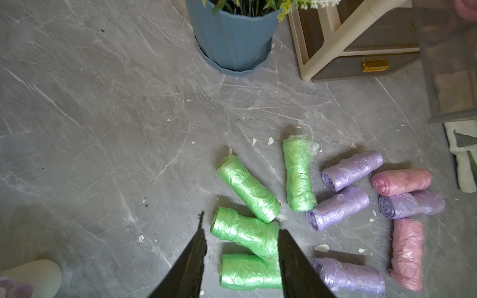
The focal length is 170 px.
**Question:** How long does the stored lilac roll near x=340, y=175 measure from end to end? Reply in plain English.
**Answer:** Roughly 4.1 inches at its longest.

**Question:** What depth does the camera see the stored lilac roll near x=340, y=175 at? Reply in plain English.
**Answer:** The stored lilac roll near x=340, y=175 sits about 10.5 inches away.

